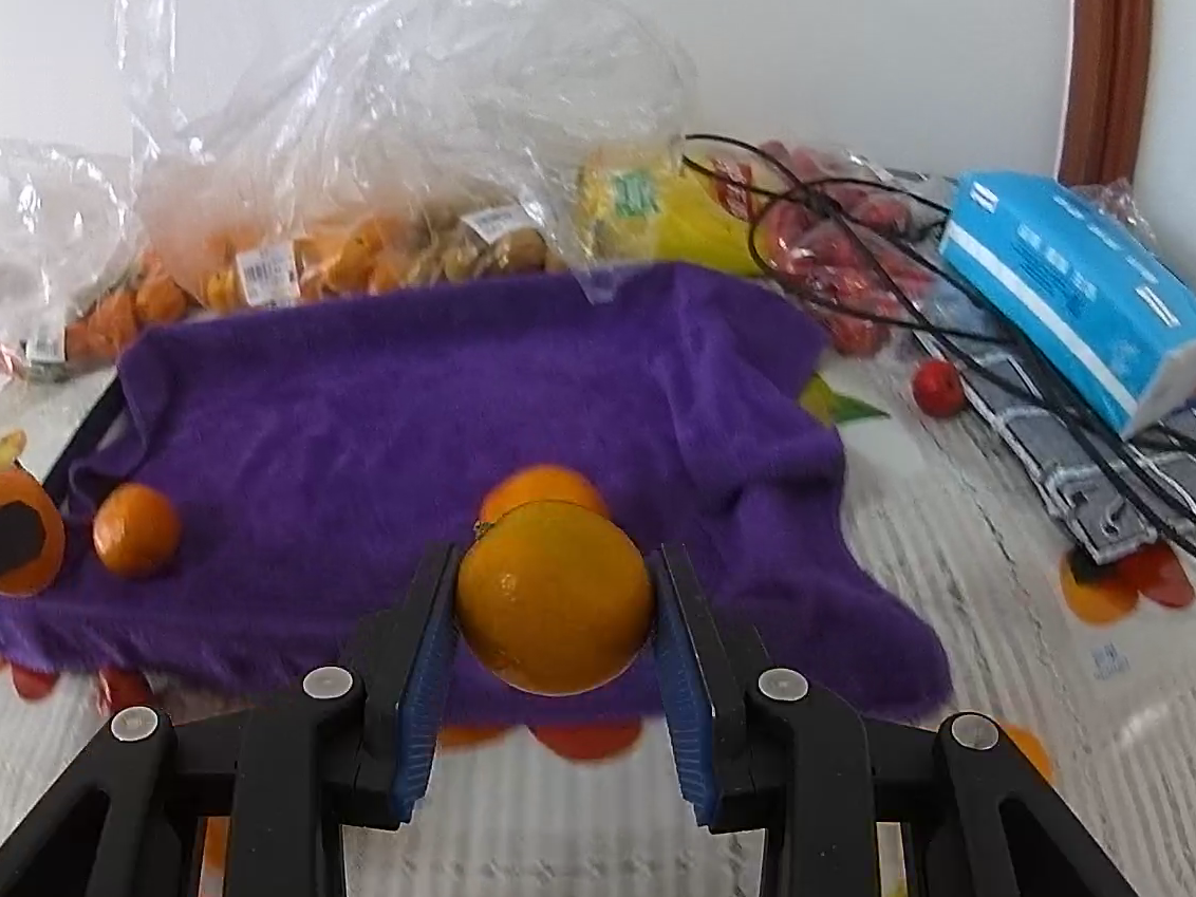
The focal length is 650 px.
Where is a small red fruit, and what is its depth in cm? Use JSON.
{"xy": [939, 389], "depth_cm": 26.3}
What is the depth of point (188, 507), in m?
0.273
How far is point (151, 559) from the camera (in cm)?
23.1
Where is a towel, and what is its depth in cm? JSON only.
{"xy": [322, 442], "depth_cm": 30.0}
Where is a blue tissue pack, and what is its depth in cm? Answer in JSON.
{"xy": [1050, 260], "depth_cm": 24.2}
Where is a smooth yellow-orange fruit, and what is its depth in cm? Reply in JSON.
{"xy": [552, 590], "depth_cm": 9.9}
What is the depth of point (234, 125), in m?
0.222
